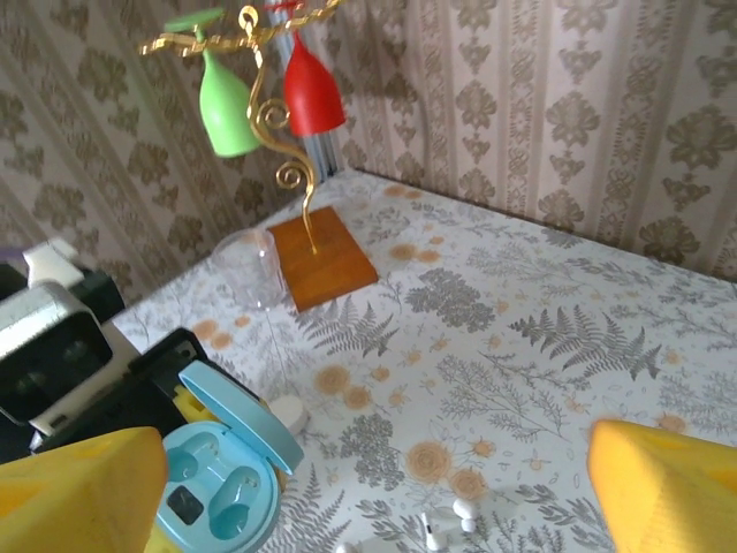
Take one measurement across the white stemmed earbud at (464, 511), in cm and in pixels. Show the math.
Physical span ≈ 2.2 cm
Edge pixels: (461, 527), (467, 500)
Span in the image = √((467 - 461)² + (527 - 500)²) = 28 px
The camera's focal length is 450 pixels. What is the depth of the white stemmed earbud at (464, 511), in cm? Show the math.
Depth = focal length · physical span / span in the image = 450 · 2.2 / 28 = 35.4 cm
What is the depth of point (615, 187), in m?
0.58
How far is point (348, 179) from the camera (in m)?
0.89
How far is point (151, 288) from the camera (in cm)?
78.5
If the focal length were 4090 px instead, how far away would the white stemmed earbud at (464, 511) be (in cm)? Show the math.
Depth = focal length · physical span / span in the image = 4090 · 2.2 / 28 = 321.4 cm
